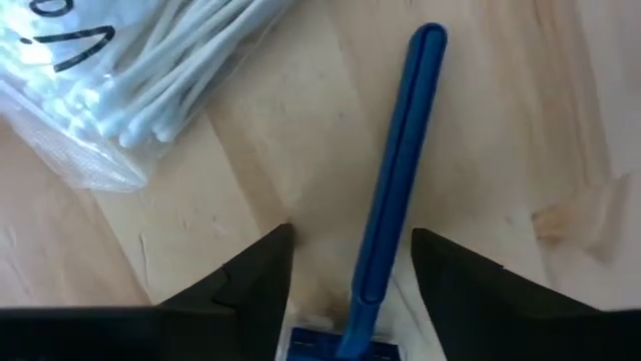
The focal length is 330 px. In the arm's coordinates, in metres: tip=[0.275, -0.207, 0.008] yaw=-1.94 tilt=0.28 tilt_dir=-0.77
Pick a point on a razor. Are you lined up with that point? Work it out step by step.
Razor: at (395, 171)
Spot straight below the gripper: (353, 240)
Gap right in the picture ≈ 0.010 m
Gap up in the picture ≈ 0.023 m
Picture right, in the arm's axes = (cos(yaw), sin(yaw)) = (cos(-1.94), sin(-1.94)) = (-0.361, -0.933)
Picture up, in the arm's axes = (-sin(yaw), cos(yaw)) = (0.933, -0.361)
Move = gap right * picture right + gap up * picture up = 0.010 * (-0.361, -0.933) + 0.023 * (0.933, -0.361) = (0.018, -0.018) m
Target = tip + move = (0.275, -0.207) + (0.018, -0.018) = (0.293, -0.225) m
Length of the move = sqrt(0.018^2 + (-0.018)^2) = 0.025 m
Lined up (within 0.02 m)? 0.025 >= 0.02, so no
